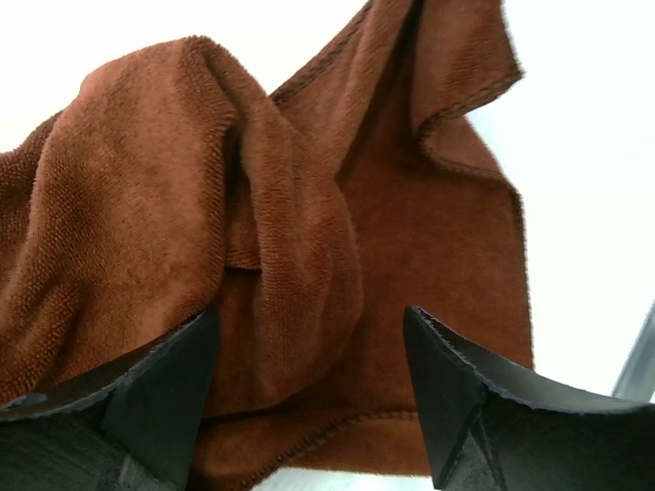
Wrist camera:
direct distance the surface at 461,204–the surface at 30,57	8.0 inches
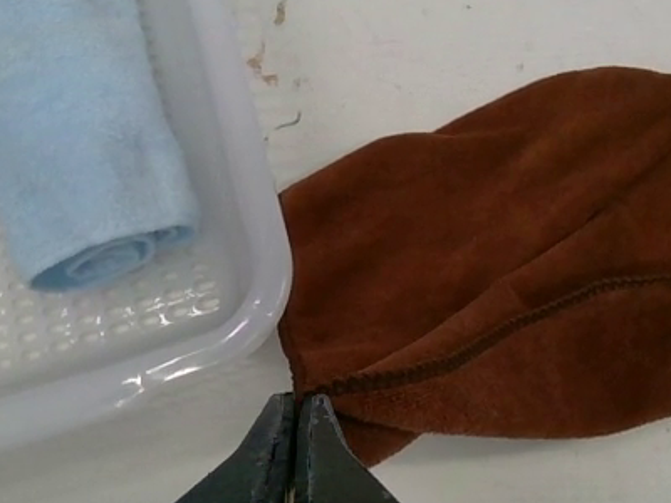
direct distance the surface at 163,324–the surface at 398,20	8.1 inches
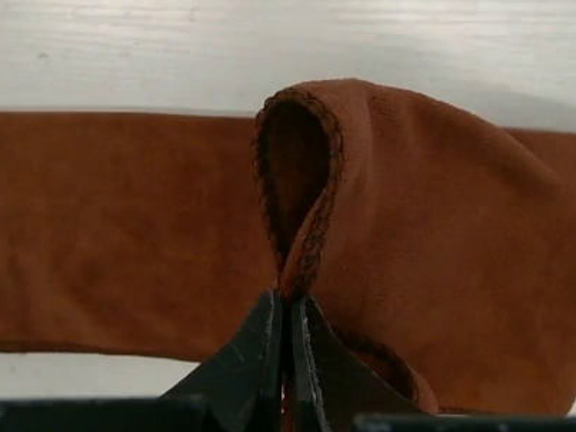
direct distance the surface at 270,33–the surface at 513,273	6.8 inches
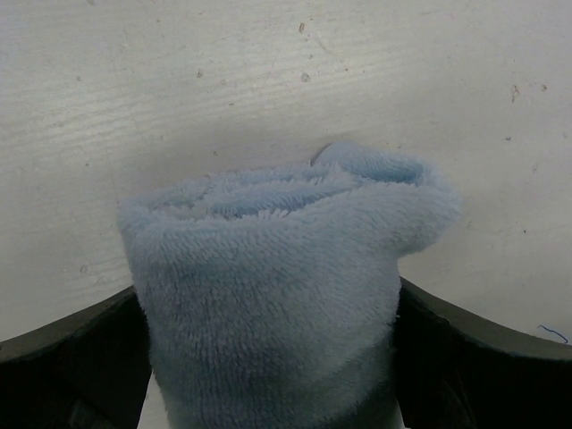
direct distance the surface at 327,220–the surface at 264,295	1.0 inches
